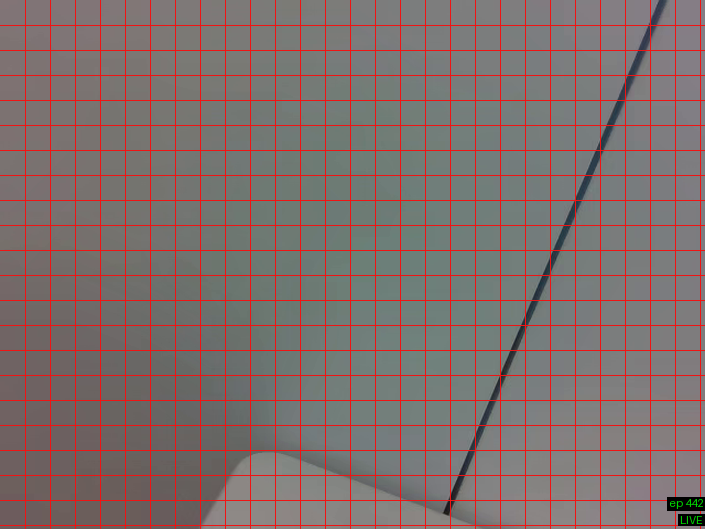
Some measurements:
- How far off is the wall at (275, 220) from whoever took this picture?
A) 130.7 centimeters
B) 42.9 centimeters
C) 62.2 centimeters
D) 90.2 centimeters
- B)
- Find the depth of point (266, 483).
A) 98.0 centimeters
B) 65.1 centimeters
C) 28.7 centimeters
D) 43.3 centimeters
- D)
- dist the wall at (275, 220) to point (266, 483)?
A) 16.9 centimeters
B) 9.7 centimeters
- A)
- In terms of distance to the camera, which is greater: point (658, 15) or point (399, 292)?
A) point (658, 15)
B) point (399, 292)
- B)
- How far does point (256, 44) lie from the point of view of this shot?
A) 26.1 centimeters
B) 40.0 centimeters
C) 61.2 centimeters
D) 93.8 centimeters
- B)
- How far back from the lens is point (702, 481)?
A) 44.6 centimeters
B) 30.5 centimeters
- A)
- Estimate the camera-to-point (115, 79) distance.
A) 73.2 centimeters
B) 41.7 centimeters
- B)
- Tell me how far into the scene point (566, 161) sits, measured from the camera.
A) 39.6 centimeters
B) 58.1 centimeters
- A)
